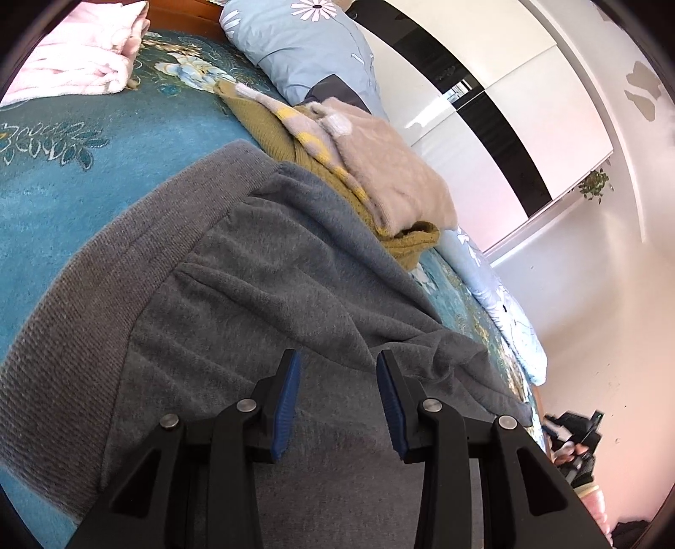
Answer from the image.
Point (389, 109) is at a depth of 138.0 cm.
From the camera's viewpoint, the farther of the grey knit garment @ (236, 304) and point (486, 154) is point (486, 154).
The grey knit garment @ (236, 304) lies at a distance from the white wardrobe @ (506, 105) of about 202.0 cm.
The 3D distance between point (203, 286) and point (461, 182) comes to 191.5 cm.
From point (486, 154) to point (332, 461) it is 196.0 cm.
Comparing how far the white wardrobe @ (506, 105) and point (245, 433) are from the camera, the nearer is point (245, 433).
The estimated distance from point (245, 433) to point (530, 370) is 120.1 cm.
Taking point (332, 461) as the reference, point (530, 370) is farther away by 73.0 cm.
